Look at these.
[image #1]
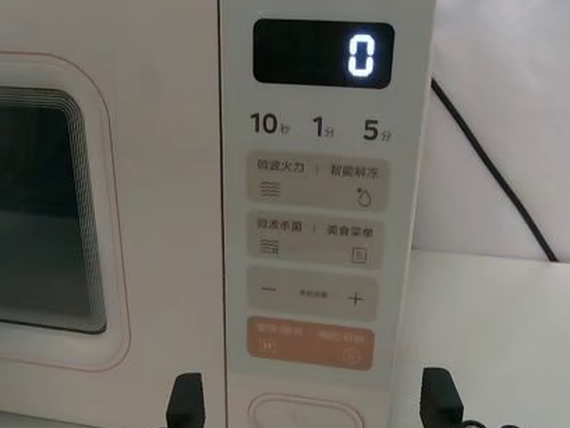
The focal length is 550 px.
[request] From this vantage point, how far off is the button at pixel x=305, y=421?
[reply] 26.8 cm
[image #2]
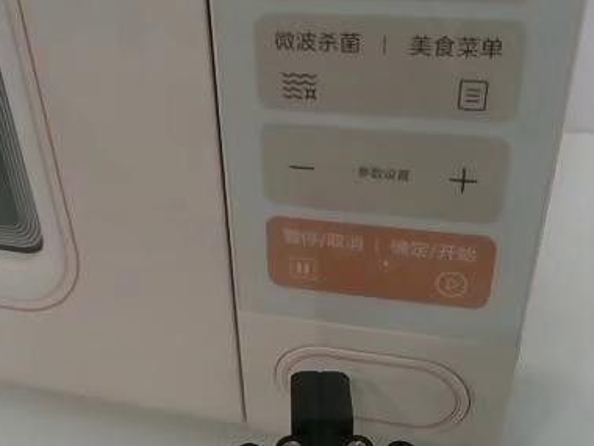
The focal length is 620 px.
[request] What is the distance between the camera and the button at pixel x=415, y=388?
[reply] 18.1 cm
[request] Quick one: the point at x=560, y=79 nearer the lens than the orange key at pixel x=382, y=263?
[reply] yep
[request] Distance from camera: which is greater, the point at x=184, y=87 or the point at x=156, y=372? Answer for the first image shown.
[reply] the point at x=156, y=372
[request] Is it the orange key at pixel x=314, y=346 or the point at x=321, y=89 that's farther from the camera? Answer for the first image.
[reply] the orange key at pixel x=314, y=346
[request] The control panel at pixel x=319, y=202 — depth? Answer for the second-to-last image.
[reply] 22.3 cm
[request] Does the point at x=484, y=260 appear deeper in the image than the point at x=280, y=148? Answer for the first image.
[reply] yep
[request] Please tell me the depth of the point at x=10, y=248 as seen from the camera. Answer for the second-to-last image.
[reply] 26.7 cm
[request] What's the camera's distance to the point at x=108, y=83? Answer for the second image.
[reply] 15.0 cm
